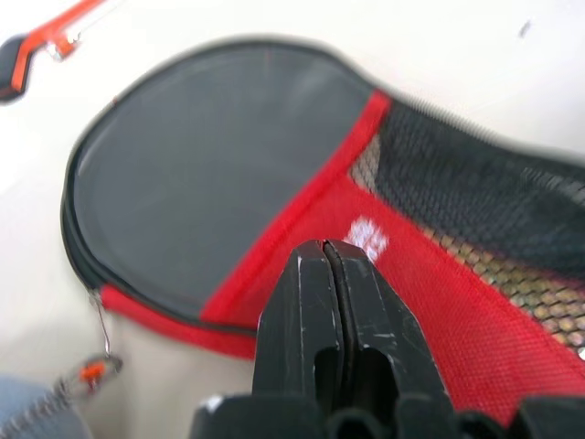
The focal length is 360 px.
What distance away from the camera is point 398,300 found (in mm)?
69

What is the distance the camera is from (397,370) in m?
0.06

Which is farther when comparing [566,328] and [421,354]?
[566,328]

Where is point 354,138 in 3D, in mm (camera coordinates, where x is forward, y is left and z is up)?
(148, -25, 34)

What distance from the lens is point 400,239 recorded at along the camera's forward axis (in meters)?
0.12

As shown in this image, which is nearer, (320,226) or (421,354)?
(421,354)

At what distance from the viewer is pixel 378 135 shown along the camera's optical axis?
0.15 m

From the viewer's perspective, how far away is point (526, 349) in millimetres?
90

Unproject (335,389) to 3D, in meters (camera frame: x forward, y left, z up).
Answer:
(0.063, -0.007, -0.029)

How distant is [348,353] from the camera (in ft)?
0.20

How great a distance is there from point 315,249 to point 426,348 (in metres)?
0.03

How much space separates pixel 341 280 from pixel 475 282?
0.176 feet

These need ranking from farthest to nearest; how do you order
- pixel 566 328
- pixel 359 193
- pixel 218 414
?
pixel 359 193
pixel 566 328
pixel 218 414

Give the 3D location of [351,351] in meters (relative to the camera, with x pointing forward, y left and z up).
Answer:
(0.061, -0.010, -0.022)

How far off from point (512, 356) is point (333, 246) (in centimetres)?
5.4

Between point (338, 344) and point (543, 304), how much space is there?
7.5cm

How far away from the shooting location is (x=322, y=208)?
132 millimetres

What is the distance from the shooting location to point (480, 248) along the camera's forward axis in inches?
4.53

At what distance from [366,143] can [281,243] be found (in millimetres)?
56

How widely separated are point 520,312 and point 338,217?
0.201ft

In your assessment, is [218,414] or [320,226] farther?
[320,226]

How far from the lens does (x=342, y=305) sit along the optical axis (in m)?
0.07

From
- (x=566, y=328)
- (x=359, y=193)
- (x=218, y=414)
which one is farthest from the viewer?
(x=359, y=193)
